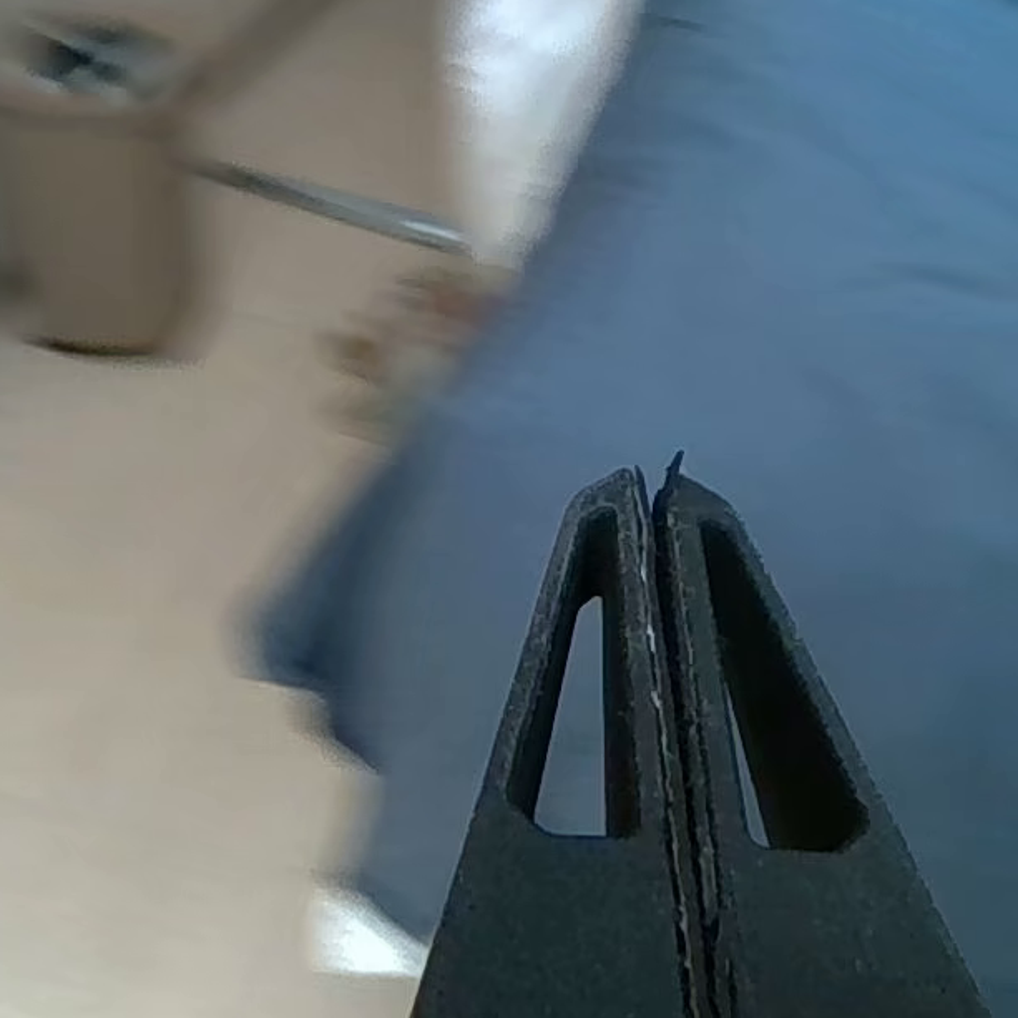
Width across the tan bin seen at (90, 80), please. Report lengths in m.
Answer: That'd be about 0.14 meters.
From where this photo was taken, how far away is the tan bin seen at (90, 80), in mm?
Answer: 875 millimeters from the camera.
